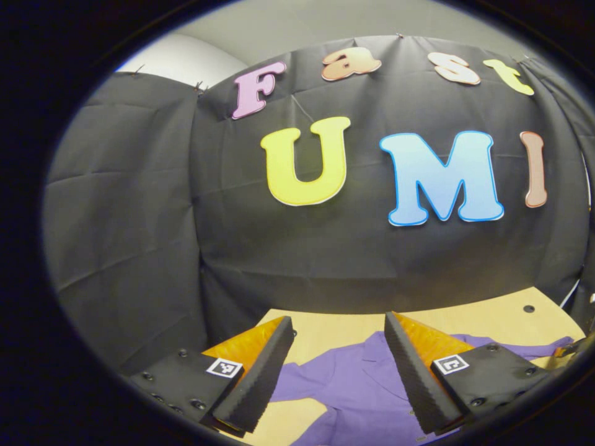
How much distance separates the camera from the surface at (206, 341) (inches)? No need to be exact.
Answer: 34 in
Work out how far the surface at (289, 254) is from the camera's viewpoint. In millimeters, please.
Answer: 735 mm
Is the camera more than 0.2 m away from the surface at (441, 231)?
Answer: yep
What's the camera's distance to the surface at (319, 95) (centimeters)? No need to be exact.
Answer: 67 cm
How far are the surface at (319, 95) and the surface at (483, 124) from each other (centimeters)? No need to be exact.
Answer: 66 cm
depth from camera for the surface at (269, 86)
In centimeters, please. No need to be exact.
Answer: 79 cm
